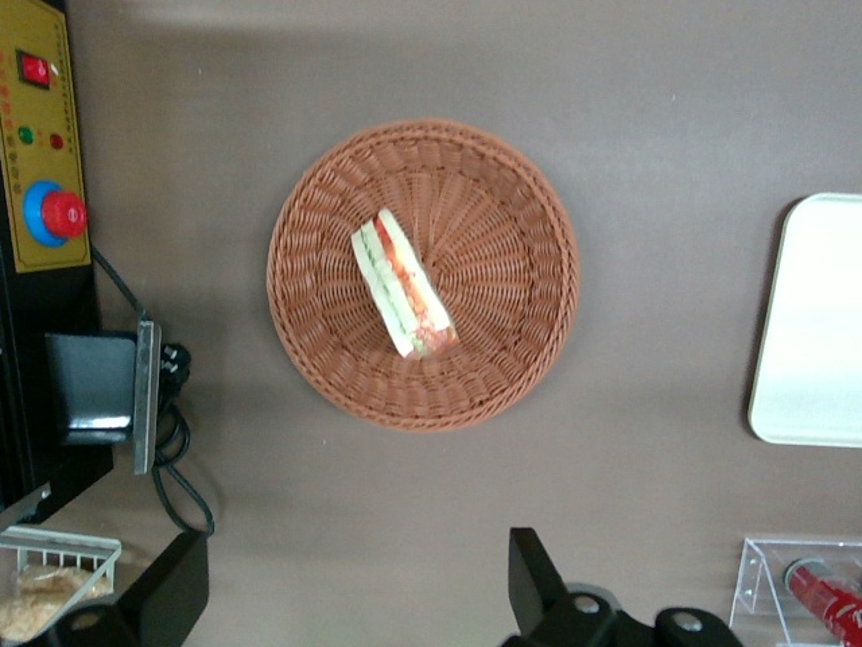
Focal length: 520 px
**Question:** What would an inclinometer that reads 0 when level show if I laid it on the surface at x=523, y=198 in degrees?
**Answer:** 61

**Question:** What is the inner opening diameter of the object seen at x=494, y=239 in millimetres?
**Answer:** 276

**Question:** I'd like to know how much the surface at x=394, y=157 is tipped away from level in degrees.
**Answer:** 57

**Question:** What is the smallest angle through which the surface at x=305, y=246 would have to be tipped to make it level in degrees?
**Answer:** 57

